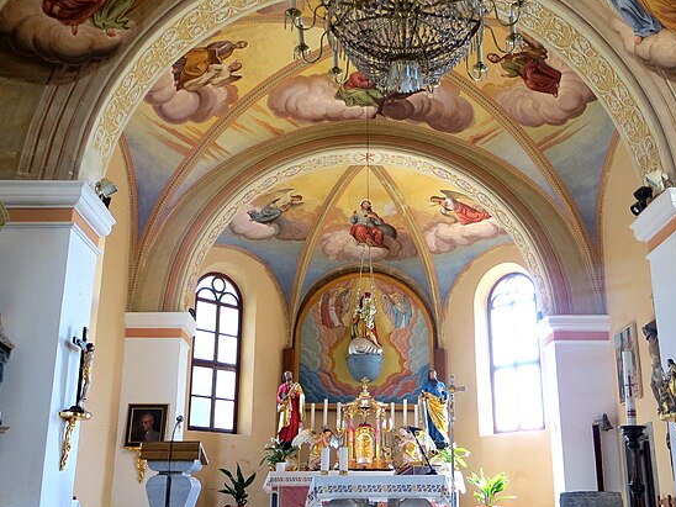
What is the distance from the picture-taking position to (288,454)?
1222 centimetres

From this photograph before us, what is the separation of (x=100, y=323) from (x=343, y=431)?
4540mm

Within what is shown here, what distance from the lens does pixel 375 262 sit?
16.0m

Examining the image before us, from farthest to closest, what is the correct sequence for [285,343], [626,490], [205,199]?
[285,343]
[205,199]
[626,490]

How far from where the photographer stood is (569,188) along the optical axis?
1208 centimetres

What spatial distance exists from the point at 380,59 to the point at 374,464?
8.64m

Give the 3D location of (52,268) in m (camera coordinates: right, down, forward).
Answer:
(-2.64, 0.14, 7.66)

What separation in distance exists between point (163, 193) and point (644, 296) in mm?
6972

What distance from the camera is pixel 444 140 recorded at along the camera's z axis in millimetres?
12810

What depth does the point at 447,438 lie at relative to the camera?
45.0 feet

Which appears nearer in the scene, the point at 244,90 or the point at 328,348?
the point at 244,90

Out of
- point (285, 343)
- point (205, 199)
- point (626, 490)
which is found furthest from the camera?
point (285, 343)

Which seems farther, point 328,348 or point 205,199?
point 328,348

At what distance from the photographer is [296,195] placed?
47.9ft

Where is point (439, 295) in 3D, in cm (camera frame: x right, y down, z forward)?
(197, 81, 1566)

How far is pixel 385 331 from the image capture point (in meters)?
15.8

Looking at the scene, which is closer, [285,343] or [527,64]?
[527,64]

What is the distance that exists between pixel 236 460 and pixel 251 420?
0.80 m

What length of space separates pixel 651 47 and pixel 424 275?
8.12 m

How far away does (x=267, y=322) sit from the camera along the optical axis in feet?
50.5

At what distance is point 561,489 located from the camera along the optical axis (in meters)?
11.4

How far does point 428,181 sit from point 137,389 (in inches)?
238

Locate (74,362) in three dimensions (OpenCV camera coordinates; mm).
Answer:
(-2499, 1034, 7819)
